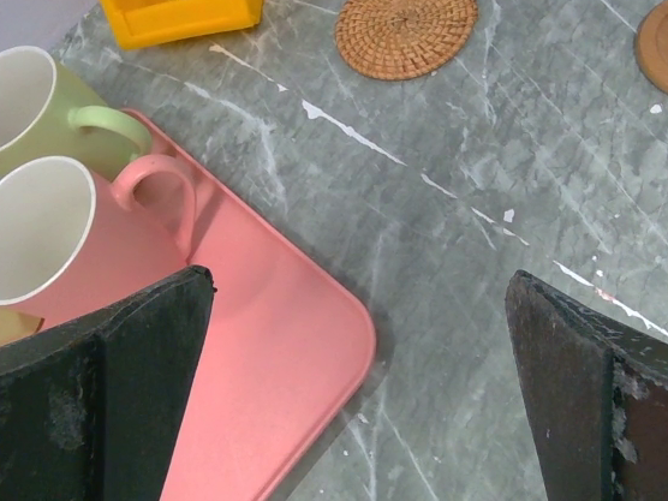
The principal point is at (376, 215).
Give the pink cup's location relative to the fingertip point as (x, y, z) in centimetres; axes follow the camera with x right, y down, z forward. (-13.4, 0.3, 10.9)
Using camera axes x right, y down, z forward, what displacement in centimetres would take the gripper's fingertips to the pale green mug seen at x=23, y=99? (-23.0, -9.5, 19.3)
